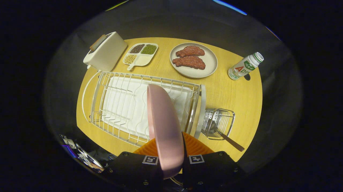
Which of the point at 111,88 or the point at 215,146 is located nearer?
the point at 215,146

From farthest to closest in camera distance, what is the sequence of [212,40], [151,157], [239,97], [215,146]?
[212,40]
[239,97]
[215,146]
[151,157]

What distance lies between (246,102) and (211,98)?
7.79 inches

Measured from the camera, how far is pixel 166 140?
71 millimetres

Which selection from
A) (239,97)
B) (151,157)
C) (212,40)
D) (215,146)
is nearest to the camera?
(151,157)

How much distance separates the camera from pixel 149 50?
349 mm

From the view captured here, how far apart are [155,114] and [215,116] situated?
0.272 m

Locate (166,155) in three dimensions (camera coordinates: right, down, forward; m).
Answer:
(-0.007, 0.057, 0.062)

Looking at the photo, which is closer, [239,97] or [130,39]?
[239,97]

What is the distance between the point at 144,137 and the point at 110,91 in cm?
27.8

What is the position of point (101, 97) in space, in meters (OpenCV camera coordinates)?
(-0.359, -0.013, 0.322)

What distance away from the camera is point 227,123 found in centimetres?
29.3

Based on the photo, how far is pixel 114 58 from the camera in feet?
1.050

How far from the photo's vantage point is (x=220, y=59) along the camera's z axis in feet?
1.139

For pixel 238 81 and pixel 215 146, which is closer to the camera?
pixel 215 146

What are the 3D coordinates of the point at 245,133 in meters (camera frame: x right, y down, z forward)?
(0.330, 0.186, 0.278)

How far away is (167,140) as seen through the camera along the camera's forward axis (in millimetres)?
71

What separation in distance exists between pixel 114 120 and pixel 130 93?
0.524ft

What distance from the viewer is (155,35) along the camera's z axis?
383 mm

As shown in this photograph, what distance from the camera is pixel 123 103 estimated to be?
0.314 metres

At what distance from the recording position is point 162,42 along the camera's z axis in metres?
0.371

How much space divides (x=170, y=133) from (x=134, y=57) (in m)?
0.426

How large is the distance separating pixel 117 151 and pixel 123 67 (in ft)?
1.547
